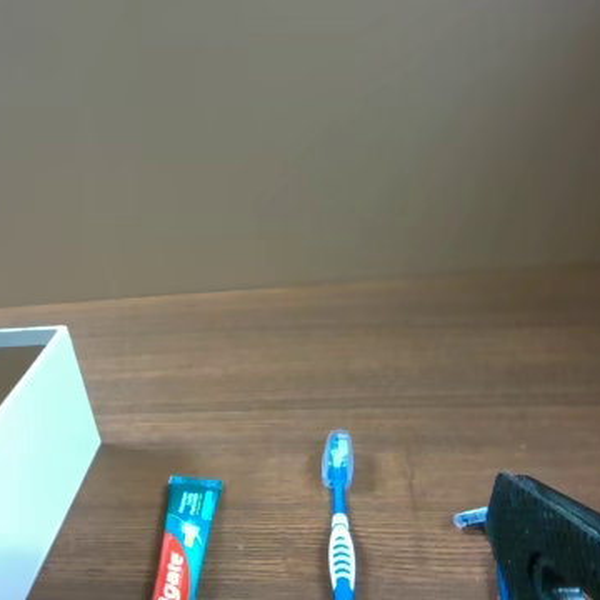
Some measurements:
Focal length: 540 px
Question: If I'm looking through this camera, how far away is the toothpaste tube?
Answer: around 31.7 cm

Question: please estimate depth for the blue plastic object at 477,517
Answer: around 30.3 cm

